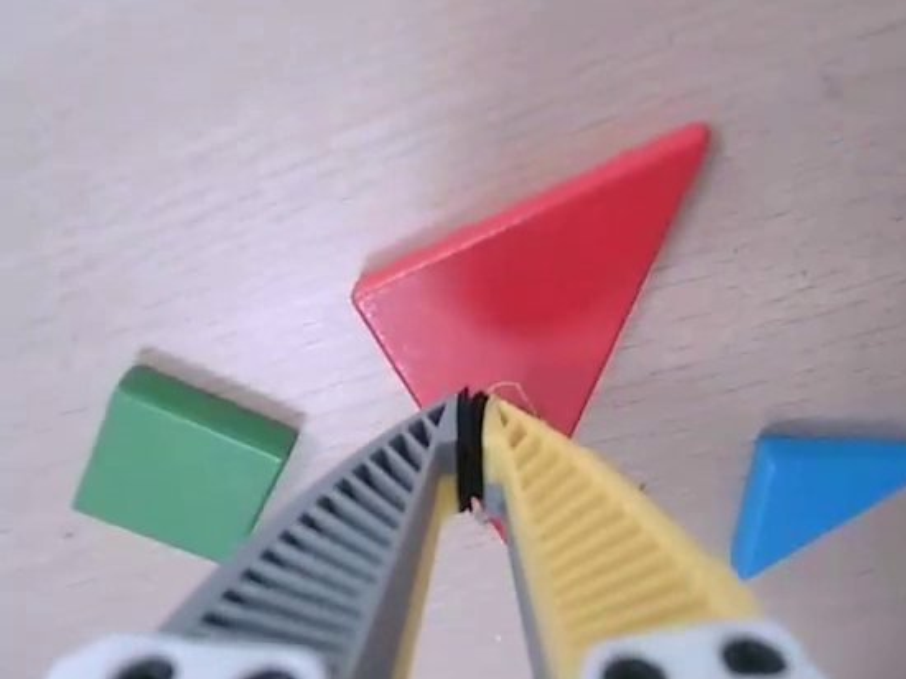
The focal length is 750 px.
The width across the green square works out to 3cm.
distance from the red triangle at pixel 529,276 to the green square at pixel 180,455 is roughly 8cm
